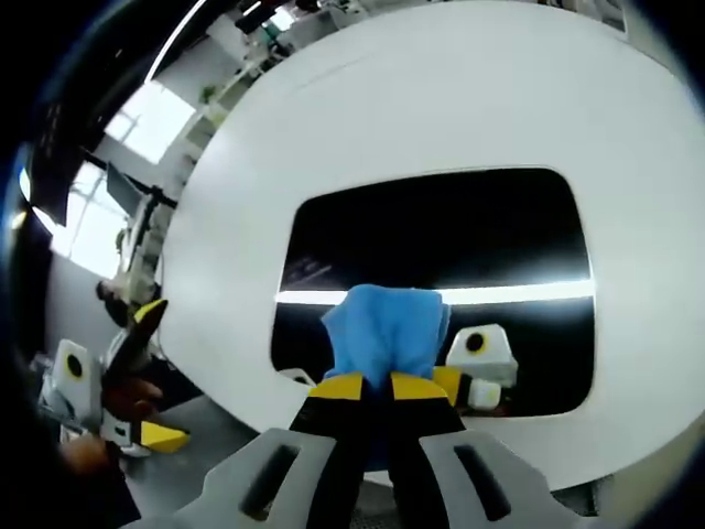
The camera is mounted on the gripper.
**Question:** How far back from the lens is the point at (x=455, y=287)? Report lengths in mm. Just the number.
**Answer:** 128

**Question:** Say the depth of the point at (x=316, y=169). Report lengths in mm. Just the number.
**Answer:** 229

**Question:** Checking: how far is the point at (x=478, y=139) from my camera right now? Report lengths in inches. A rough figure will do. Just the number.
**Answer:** 6

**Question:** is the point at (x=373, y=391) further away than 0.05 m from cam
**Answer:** yep

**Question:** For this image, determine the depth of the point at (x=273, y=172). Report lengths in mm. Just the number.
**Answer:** 272

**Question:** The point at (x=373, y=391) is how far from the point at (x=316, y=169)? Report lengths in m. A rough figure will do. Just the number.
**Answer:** 0.22

